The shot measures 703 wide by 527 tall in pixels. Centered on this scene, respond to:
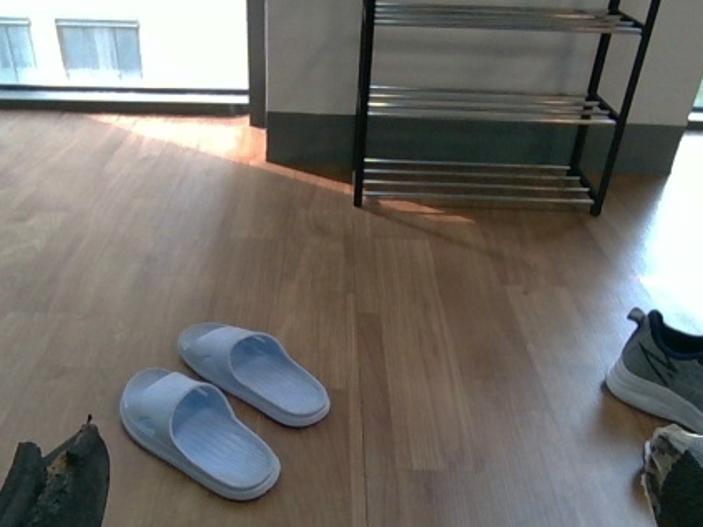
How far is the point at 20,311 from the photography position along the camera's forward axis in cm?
97.3

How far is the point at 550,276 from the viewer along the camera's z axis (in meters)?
1.131

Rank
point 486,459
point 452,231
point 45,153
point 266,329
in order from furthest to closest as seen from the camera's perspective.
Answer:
point 45,153 > point 452,231 > point 266,329 > point 486,459

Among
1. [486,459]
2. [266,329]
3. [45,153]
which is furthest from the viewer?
[45,153]

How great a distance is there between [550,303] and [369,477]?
1.543 ft

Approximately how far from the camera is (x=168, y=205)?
52.83 inches

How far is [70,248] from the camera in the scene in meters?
1.164

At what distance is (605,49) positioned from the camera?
4.840ft

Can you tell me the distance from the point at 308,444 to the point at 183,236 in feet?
1.911

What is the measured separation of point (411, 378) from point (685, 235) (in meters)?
0.721

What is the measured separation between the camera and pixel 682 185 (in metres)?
1.525

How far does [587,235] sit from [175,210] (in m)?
0.801

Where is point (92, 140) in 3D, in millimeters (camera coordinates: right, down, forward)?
(-674, -318, 1708)

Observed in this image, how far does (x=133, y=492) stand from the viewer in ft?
2.261

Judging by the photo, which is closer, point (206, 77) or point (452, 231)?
point (452, 231)

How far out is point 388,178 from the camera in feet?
4.967

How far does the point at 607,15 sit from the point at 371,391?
100.8cm

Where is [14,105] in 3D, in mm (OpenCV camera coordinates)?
(-965, -451, 1866)

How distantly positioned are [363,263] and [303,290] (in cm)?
13.7

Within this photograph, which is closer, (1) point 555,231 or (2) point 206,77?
(1) point 555,231

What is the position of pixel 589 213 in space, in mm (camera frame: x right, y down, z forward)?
(475, -98, 1369)

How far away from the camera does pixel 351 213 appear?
1.335 metres

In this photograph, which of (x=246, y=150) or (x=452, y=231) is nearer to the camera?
(x=452, y=231)
